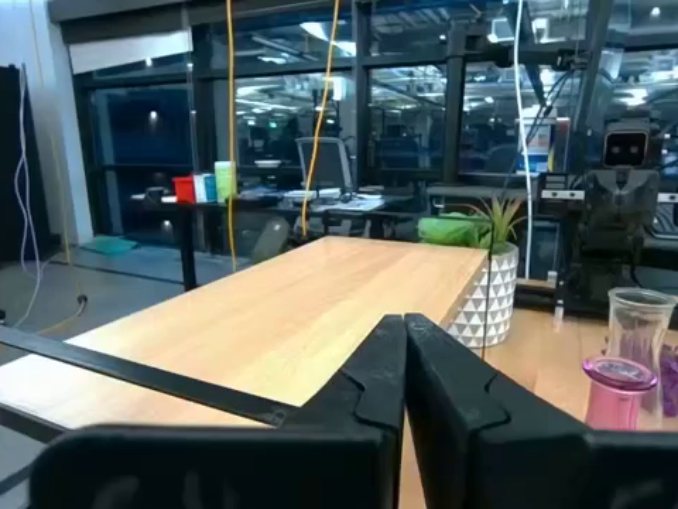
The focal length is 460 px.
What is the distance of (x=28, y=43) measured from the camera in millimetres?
3596

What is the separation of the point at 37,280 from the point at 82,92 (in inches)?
66.85

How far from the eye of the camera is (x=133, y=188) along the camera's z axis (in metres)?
4.04

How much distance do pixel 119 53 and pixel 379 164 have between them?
7.636 ft

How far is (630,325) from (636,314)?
11mm

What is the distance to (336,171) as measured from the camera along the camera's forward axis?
2.83 meters

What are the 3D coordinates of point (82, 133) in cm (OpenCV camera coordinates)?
(-223.8, -105.5, 402.5)

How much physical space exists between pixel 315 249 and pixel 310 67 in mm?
3235

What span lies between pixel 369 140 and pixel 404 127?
0.28 meters

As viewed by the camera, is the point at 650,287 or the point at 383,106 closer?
the point at 650,287

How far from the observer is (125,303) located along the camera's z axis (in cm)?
288.7

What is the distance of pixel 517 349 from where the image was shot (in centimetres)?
59.7

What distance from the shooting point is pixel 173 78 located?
3711 mm

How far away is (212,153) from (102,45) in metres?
1.27

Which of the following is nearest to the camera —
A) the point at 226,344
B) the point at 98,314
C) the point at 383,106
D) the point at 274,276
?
the point at 226,344

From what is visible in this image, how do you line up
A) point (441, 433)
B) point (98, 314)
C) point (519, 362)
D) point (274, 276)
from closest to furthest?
point (441, 433)
point (274, 276)
point (519, 362)
point (98, 314)

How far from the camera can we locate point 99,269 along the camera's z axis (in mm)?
3639

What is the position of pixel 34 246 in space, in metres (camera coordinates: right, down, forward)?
(-2.341, -0.059, 3.541)

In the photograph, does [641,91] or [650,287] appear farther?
[641,91]

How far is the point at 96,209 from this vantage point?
4.18 meters

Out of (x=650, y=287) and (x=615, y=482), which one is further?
(x=650, y=287)

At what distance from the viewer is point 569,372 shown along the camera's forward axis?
537mm

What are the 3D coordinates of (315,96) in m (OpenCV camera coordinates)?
(-0.174, -1.188, 3.464)
